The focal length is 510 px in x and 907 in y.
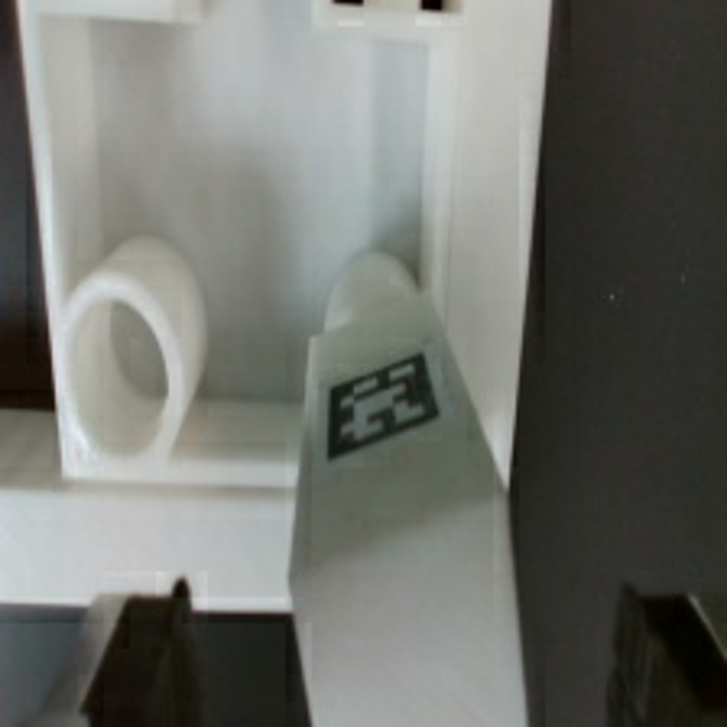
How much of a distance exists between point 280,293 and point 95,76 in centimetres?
6.4

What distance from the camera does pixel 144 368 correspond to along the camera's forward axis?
168mm

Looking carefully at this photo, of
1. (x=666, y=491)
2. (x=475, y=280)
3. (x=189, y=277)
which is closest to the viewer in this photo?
(x=475, y=280)

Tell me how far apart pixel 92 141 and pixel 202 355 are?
0.05m

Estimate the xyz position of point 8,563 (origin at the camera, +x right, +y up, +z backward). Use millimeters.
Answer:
(-102, -33, -145)

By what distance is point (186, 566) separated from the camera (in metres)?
0.15

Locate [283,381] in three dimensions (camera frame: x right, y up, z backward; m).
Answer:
(-0.028, -0.004, -0.171)

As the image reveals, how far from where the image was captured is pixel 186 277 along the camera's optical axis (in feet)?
0.53

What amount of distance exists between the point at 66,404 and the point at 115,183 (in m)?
0.04

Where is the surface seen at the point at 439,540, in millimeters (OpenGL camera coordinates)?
(10, -15, -73)

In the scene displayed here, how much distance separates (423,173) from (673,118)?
3.09 inches

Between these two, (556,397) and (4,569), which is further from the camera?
(556,397)

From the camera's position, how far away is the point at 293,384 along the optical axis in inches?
6.72

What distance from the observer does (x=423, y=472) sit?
0.08 m

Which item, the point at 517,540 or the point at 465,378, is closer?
the point at 465,378

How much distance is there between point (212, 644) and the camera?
0.615 ft

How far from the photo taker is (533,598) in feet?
0.63

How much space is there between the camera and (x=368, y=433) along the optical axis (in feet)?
0.31

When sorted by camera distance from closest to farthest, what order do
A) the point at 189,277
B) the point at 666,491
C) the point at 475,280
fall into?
the point at 475,280 < the point at 189,277 < the point at 666,491

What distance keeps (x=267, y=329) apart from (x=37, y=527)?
72mm

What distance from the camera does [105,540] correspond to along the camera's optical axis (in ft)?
0.48

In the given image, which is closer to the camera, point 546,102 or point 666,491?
point 546,102

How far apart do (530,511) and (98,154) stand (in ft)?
0.52
